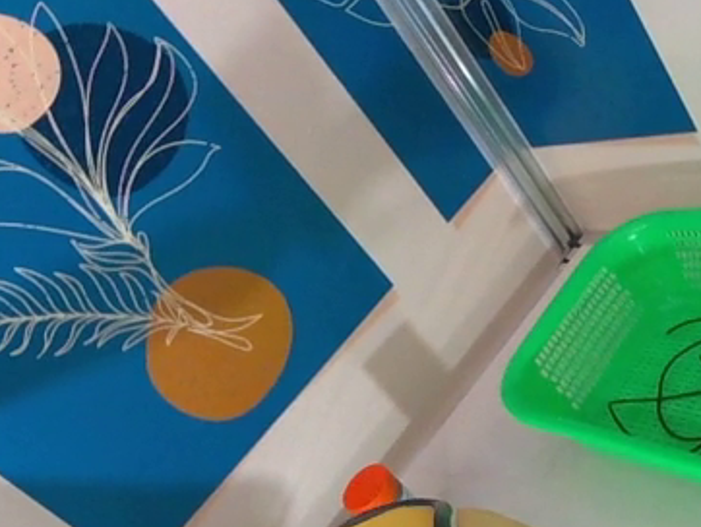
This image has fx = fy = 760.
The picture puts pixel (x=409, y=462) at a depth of 86.2 centimetres.
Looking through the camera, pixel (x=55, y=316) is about 74.2 centimetres away.
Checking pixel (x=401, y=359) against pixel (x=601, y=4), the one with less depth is pixel (x=601, y=4).
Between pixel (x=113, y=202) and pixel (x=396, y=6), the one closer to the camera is pixel (x=113, y=202).
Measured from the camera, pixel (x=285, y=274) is 84.8 centimetres away.
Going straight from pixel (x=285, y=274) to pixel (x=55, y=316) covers 23.3 centimetres.
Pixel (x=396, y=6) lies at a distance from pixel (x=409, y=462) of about 52.1 centimetres.
